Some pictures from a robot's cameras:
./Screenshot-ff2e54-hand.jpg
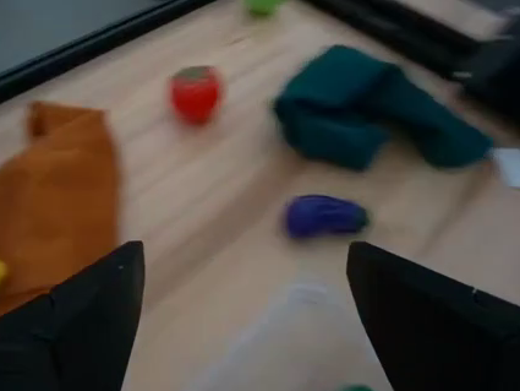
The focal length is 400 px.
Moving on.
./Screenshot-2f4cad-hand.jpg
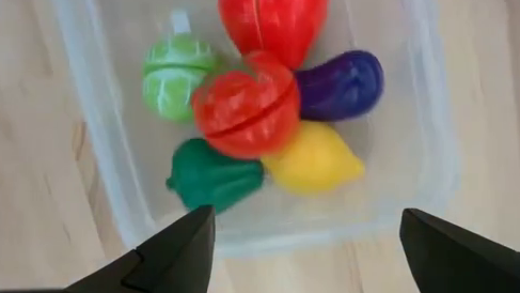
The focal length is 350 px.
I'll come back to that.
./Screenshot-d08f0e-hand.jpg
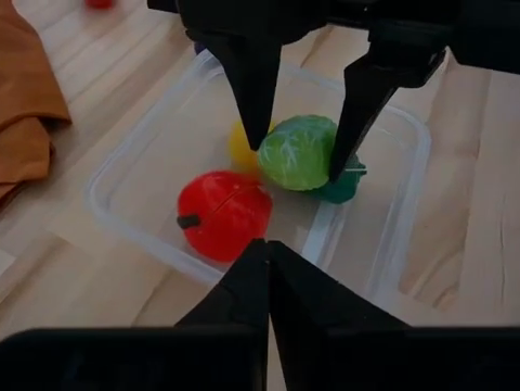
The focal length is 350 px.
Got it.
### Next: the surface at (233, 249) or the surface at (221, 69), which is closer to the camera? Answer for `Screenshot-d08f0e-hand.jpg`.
the surface at (233, 249)

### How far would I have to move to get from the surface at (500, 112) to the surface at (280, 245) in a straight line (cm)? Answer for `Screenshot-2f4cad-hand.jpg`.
approx. 16.4 centimeters

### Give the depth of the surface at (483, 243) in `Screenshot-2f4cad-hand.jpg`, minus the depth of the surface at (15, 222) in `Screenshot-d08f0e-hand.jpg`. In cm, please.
-15.9 centimeters

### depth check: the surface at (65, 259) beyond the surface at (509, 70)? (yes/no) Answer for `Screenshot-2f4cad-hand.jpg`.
yes

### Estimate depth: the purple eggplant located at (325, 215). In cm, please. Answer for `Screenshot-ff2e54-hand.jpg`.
approx. 32.9 centimeters

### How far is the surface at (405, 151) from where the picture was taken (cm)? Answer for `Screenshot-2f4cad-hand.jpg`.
approx. 21.9 centimeters

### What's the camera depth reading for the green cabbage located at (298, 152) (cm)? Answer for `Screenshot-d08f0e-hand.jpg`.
approx. 20.3 centimeters

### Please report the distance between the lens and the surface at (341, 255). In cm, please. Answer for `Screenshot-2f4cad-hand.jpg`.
approx. 23.2 centimeters

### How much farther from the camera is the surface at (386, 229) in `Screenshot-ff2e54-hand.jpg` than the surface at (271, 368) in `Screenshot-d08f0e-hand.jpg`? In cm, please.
15.2 centimeters

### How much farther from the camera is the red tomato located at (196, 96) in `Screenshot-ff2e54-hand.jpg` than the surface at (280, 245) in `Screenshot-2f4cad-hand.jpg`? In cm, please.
13.1 centimeters

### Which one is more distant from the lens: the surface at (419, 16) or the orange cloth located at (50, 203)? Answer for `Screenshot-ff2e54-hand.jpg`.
the surface at (419, 16)

